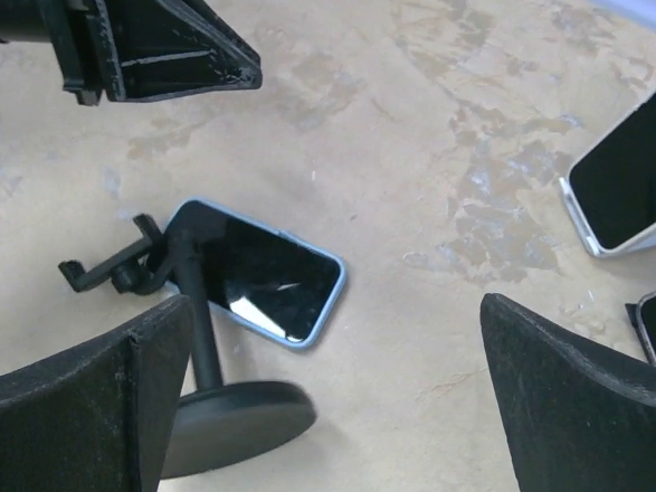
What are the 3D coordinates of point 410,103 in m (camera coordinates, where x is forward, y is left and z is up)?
(0.438, -0.075, 0.129)

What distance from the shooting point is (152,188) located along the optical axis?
0.425m

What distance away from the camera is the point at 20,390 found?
77 millimetres

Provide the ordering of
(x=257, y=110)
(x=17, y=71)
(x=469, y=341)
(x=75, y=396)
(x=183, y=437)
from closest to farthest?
1. (x=75, y=396)
2. (x=183, y=437)
3. (x=469, y=341)
4. (x=257, y=110)
5. (x=17, y=71)

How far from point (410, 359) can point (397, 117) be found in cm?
21.5

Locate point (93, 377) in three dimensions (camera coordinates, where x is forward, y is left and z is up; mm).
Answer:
(90, 43, -24)

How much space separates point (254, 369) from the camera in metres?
0.348

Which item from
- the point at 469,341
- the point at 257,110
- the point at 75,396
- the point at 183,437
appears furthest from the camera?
the point at 257,110

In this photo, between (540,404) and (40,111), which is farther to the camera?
(40,111)

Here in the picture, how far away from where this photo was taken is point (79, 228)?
1.360 feet

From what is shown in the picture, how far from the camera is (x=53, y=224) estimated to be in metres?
0.420

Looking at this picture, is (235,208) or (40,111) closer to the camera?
(235,208)

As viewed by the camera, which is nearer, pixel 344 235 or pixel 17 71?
pixel 344 235

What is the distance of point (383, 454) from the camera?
0.315m

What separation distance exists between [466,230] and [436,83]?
15.3 centimetres

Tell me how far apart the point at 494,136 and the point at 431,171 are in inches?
2.56

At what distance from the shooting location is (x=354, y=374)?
0.340 m

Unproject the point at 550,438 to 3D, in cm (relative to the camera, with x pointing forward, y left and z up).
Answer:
(9.8, -4.6, -4.0)

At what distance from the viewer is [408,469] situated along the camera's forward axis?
310 millimetres

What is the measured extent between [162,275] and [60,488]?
299 mm

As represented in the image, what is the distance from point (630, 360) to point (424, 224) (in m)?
0.297

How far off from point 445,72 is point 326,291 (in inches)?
9.54

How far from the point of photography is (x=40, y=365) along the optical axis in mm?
94
